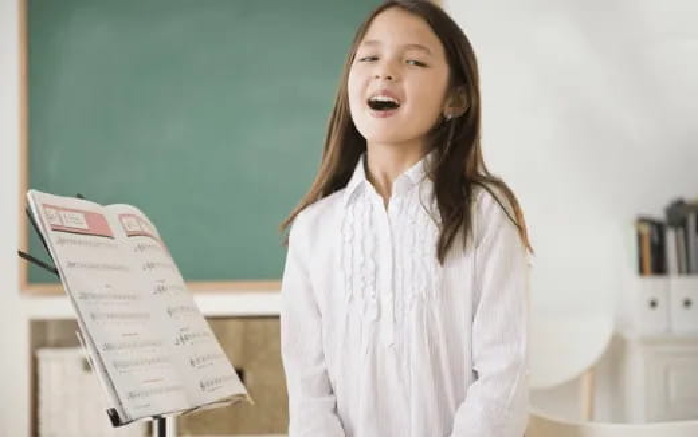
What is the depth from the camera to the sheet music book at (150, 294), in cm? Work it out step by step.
Edges: (75, 197), (162, 417)
True span across the line of sight ≈ 31.0 cm
Span in the image = √((162 - 75)² + (417 - 197)²) = 237 px
Focal length ≈ 1640 px
Distance from the camera = focal length × true span / span in the image = 1640 × 31.0 / 237 = 214.5 cm
